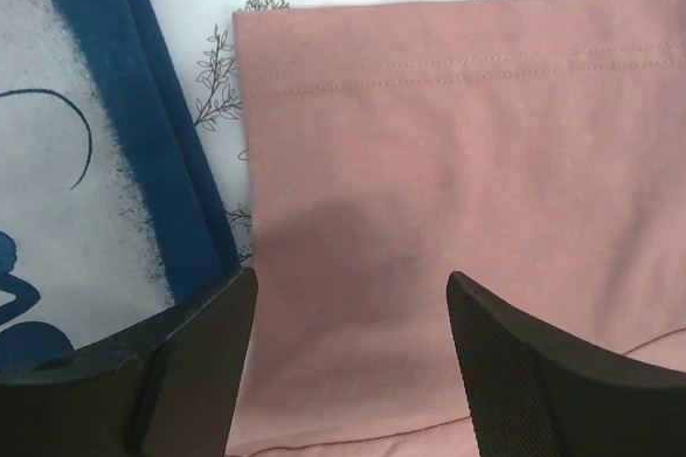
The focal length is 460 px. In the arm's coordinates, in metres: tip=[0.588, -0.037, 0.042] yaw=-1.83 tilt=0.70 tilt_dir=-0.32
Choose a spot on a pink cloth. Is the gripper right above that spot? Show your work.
Pink cloth: at (533, 144)
Where the gripper would land: (345, 261)
Gap right in the image ≈ 0.067 m
Gap up in the image ≈ 0.044 m
Image right, in the arm's axes = (cos(yaw), sin(yaw)) = (cos(-1.83), sin(-1.83)) = (-0.256, -0.967)
Image up, in the arm's axes = (-sin(yaw), cos(yaw)) = (0.967, -0.256)
Move = gap right × image right + gap up × image up = 0.067 × (-0.256, -0.967) + 0.044 × (0.967, -0.256) = (0.025, -0.076) m
New position = tip + move = (0.588, -0.037) + (0.025, -0.076) = (0.613, -0.113) m
Length of the move = √(0.025² + (-0.076)²) = 0.080 m
Lined up (within 0.02 m)? 0.080 ≥ 0.02, so no
